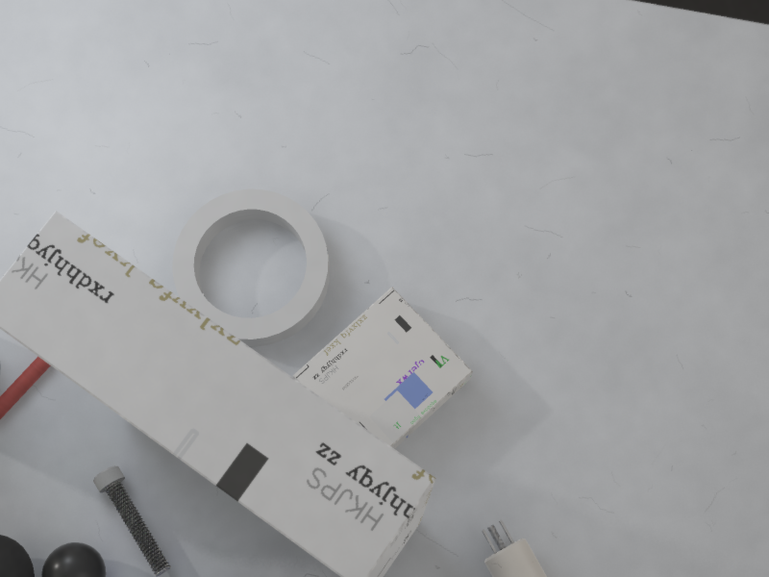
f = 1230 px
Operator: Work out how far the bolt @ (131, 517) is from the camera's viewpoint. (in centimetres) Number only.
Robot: 79.7
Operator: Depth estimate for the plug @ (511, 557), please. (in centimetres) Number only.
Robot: 77.2
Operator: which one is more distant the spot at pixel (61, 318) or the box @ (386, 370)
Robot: box @ (386, 370)
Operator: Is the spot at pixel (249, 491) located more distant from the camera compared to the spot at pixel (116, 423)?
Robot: no
